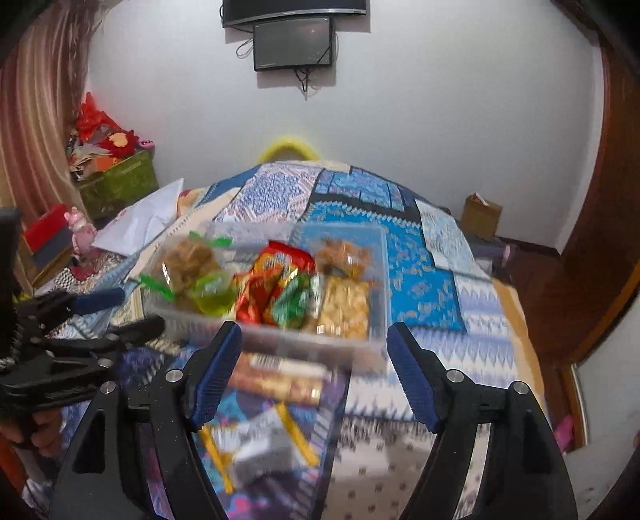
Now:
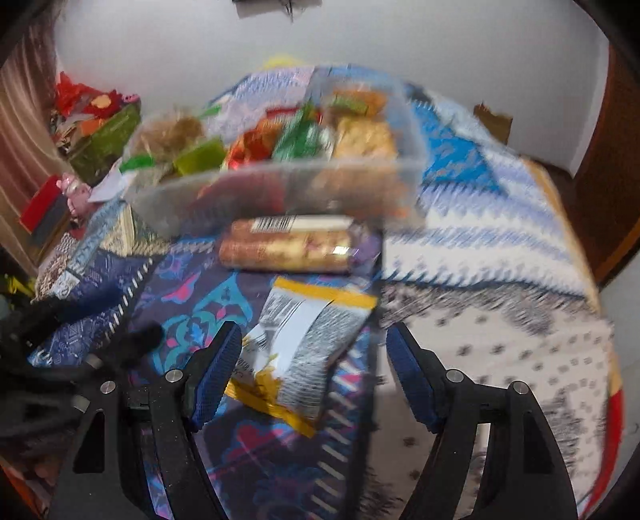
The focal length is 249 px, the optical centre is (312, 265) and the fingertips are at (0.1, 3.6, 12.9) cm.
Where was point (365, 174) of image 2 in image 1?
[339, 348]
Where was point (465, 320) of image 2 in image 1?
[399, 447]
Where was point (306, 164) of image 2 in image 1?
[296, 336]
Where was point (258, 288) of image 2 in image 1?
[253, 408]
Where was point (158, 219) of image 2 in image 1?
[169, 325]
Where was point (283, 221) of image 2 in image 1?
[275, 361]
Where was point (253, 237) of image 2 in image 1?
[252, 372]
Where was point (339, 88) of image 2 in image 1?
[330, 248]
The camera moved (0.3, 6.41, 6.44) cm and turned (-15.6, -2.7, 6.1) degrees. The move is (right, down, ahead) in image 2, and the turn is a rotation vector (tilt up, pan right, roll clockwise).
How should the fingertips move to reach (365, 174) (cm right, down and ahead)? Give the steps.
Same point in image 1: (339, 348)
Lens distortion: too large to triangulate
Depth by eye ~ 14.2 cm
Right of the camera ~ 3.2 cm
Down from the camera ~ -5.6 cm
From the fingertips = (right, down, depth) - fingertips = (3.2, -5.6, 14.2) - (0.1, 3.6, 12.9) = (3.1, -9.2, 1.3) cm
Would closing now pinch that exact spot? no
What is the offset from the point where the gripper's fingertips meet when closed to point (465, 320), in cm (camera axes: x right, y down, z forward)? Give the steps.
Same point in image 1: (399, 447)
Lens distortion: too large to triangulate
Depth by eye ~ 12.4 cm
Right of the camera ~ 9.0 cm
Down from the camera ~ 3.2 cm
From the fingertips = (right, down, depth) - fingertips = (9.0, 3.2, 12.4) - (0.1, 3.6, 12.9) = (8.9, -0.4, -0.5) cm
Would closing now pinch that exact spot? no
